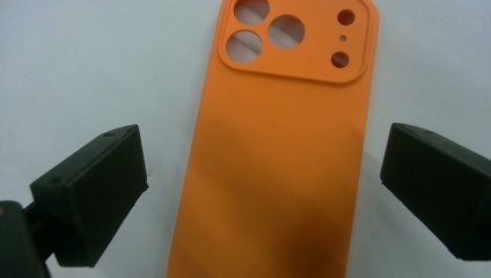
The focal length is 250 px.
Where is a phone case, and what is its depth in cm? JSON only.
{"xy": [278, 168], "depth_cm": 11.1}
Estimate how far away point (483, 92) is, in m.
0.115
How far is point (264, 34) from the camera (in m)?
0.118
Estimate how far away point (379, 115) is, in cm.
11.9
